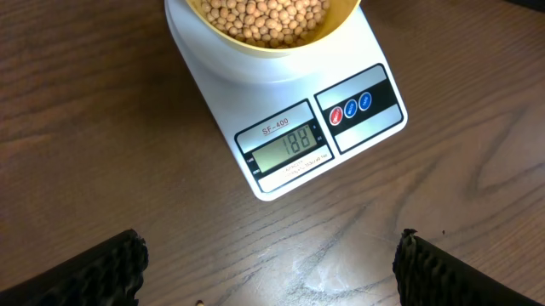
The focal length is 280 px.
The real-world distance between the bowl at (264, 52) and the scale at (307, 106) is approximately 72 mm.
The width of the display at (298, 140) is 19 mm.
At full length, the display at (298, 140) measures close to 52 mm.
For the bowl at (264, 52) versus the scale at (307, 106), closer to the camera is the bowl.
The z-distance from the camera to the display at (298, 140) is 227 mm.
